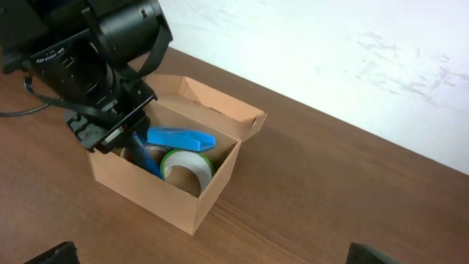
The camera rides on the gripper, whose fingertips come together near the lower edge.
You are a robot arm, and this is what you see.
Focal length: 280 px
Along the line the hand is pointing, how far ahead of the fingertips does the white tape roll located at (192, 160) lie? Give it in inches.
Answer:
13.5 inches.
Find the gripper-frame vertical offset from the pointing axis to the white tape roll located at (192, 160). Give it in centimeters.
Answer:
12.9 centimeters down.
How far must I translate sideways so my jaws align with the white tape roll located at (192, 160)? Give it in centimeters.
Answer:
4.0 centimeters to the left.
